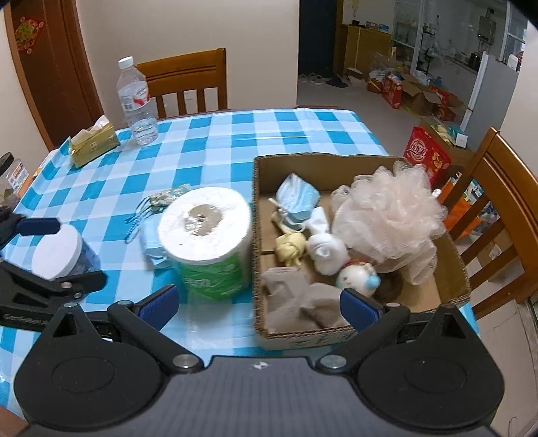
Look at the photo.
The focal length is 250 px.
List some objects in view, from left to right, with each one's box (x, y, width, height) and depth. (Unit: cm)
jar with white lid: [31, 224, 69, 56], 26.5 cm
clear plastic water bottle: [117, 56, 41, 89], 47.6 cm
wooden chair: [137, 48, 90, 71], 78.3 cm
blue face mask: [140, 213, 31, 55], 31.4 cm
toilet paper roll: [158, 187, 94, 113], 24.3 cm
cardboard box: [253, 153, 217, 197], 25.3 cm
gray cloth: [261, 267, 88, 66], 25.3 cm
blue face mask: [276, 173, 44, 57], 33.5 cm
white plush toy: [336, 262, 45, 35], 24.9 cm
cardboard box: [382, 76, 20, 33], 242.6 cm
cardboard box: [402, 73, 39, 43], 222.5 cm
cardboard box: [403, 127, 48, 60], 146.2 cm
cardboard box: [419, 117, 55, 71], 124.8 cm
cardboard box: [435, 88, 32, 36], 229.2 cm

